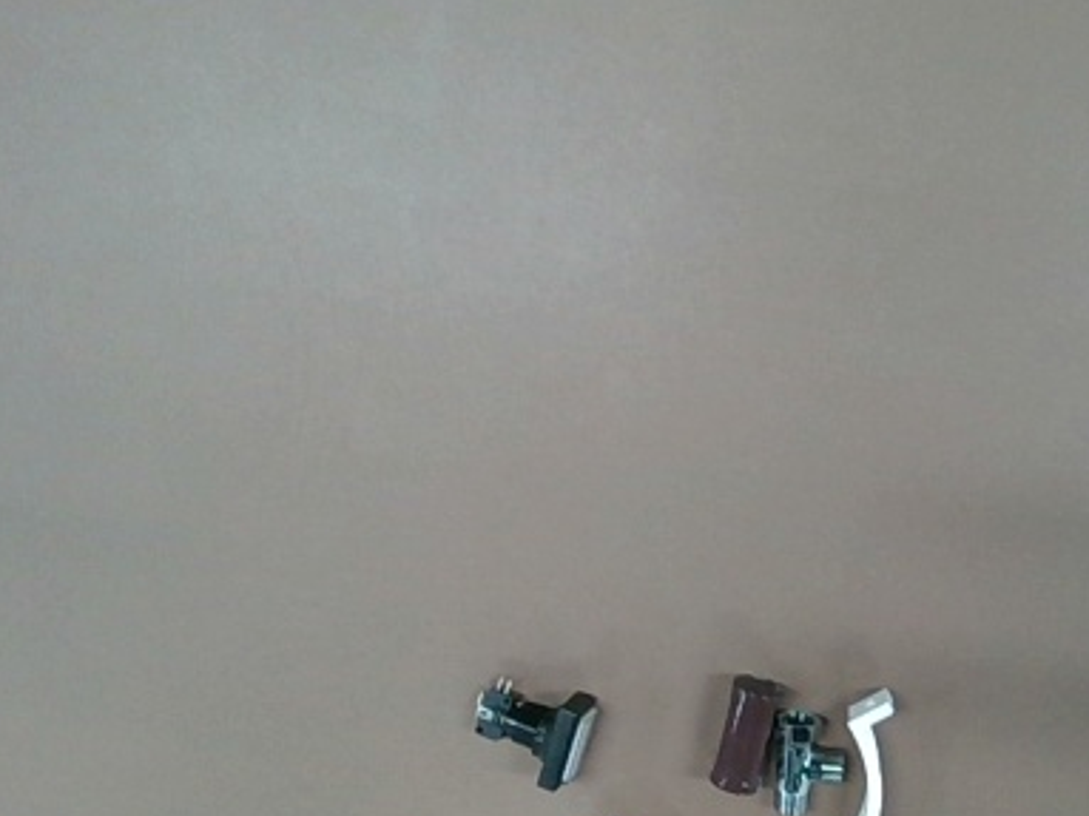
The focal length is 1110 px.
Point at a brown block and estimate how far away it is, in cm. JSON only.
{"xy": [740, 726], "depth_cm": 60.8}
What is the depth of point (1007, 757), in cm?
62.9
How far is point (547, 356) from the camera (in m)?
0.599
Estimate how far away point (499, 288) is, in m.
0.592
